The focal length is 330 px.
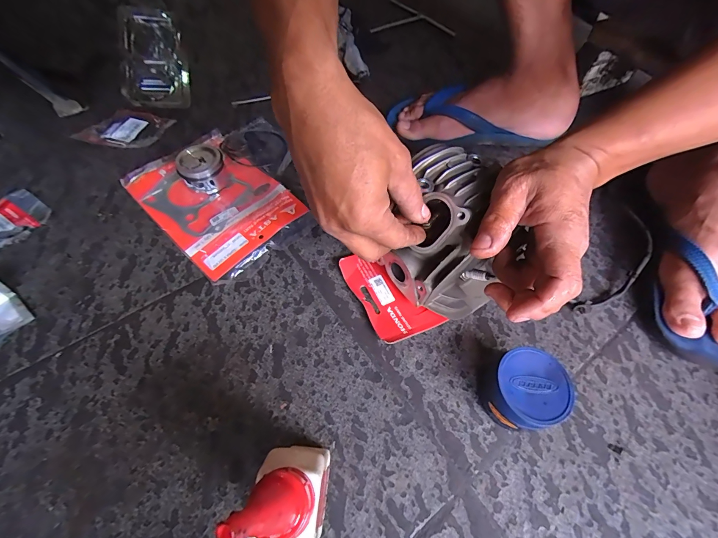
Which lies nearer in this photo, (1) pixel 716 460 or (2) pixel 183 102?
(1) pixel 716 460

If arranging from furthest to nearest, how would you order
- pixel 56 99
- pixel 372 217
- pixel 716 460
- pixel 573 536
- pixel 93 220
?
pixel 56 99 > pixel 93 220 > pixel 716 460 > pixel 573 536 > pixel 372 217

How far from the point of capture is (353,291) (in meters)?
0.348

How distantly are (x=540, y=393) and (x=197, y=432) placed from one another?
0.921 feet

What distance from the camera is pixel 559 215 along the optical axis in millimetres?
227

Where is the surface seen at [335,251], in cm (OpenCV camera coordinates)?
(-2.7, -1.9, 37.4)

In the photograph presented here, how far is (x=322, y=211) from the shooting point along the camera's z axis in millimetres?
227

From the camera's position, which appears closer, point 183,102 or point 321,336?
point 321,336

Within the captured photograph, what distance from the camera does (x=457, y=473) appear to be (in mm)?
266

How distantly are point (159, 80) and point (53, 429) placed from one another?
482 millimetres

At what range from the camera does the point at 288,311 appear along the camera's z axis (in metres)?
0.334

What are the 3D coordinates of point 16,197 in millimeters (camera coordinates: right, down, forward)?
(-408, -86, 393)

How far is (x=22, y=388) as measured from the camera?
11.27 inches

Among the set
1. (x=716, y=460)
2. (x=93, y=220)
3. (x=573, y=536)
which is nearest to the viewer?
(x=573, y=536)

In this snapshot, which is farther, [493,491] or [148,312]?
[148,312]

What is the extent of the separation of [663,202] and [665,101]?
19.4 centimetres

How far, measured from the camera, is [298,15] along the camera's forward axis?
20.2 cm

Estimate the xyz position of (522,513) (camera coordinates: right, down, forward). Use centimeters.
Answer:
(12.6, 18.8, 25.3)

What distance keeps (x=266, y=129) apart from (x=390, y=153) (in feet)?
1.079

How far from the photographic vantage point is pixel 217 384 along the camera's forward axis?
29.5 cm

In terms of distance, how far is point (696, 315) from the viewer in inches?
12.25

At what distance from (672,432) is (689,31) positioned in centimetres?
39.9

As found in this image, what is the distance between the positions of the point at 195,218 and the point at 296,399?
0.782 ft
